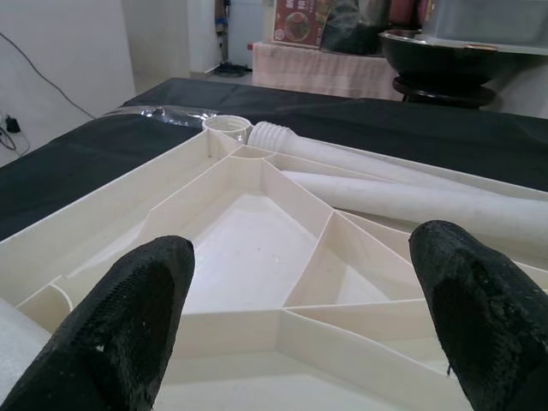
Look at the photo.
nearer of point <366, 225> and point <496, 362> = point <496, 362>
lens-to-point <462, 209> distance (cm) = 24
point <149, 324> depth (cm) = 7
